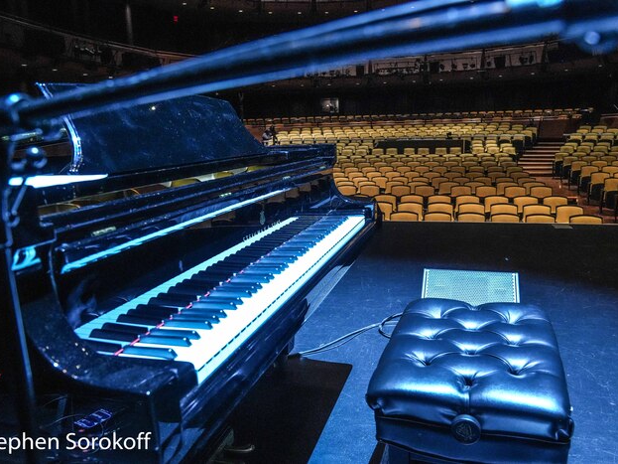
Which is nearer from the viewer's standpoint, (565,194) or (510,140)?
(565,194)

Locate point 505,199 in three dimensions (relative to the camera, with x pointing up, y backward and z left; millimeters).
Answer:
(413, -5734, -2481)

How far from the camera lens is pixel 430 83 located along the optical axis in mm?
20070

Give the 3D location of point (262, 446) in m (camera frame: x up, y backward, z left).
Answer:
(-0.84, -1.81, 0.18)

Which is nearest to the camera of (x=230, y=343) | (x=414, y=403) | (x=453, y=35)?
(x=453, y=35)

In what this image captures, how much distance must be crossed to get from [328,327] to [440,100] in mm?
21908

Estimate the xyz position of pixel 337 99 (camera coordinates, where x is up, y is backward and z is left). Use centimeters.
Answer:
(669, -2322, -147)

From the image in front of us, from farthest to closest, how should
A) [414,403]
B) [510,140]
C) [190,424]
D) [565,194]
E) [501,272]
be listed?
[510,140] > [565,194] > [501,272] > [414,403] > [190,424]

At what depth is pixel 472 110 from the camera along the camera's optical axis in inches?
863

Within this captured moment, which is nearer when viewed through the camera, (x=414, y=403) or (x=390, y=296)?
(x=414, y=403)

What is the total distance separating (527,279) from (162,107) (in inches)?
96.4

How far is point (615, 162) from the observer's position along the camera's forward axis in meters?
9.04

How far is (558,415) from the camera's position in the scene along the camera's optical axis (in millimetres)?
1214

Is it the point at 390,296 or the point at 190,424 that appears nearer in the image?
the point at 190,424

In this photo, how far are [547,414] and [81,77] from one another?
52.0 feet

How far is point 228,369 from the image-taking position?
1.03 m

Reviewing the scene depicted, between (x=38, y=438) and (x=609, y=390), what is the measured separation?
2.09 m

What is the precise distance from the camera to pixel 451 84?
20731 millimetres

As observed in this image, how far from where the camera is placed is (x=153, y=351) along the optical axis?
0.98 metres

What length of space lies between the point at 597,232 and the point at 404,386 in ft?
10.3

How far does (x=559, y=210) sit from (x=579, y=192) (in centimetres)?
433

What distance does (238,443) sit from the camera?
1.82m

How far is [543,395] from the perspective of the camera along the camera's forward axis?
1.28m
